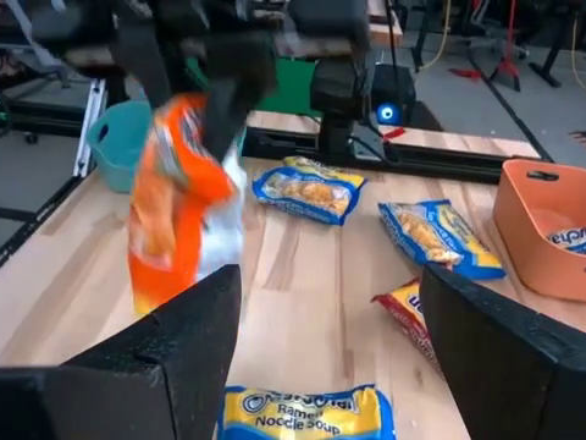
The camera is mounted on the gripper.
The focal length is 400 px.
Question: How far in front of the end effector tip, along its axis, is the orange packet?
Answer: 7.3 cm.

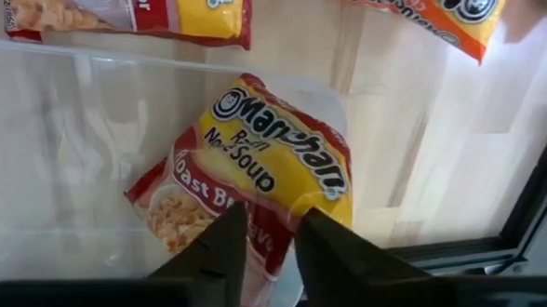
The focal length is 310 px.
Question: How far in front of the end effector tip, along its axis, is the red roast-beef Maruchan packet at (259, 177)?
Answer: 1.1 cm.

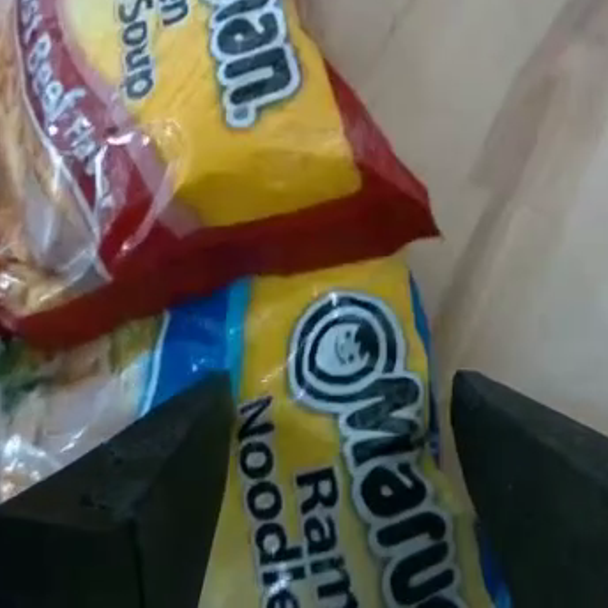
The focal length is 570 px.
Question: How far in front of the end effector tip, along its axis, is the red packet at (163, 131)?
Answer: 1.6 cm.

